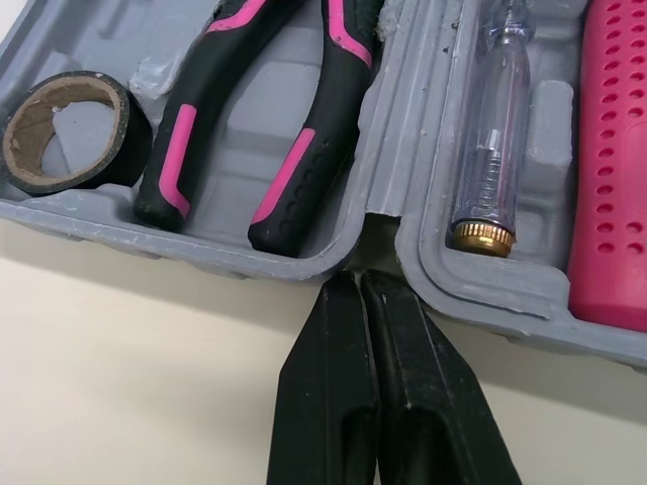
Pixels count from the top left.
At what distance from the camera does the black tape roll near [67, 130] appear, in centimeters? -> roughly 11.3 centimeters
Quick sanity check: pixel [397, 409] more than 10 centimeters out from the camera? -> no
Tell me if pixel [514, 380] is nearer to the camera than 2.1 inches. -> no
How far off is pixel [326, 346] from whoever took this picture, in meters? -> roughly 0.069 meters
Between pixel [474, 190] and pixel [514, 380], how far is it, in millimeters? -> roughly 43 millimeters
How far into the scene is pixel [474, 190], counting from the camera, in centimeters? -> roughly 8.8 centimeters
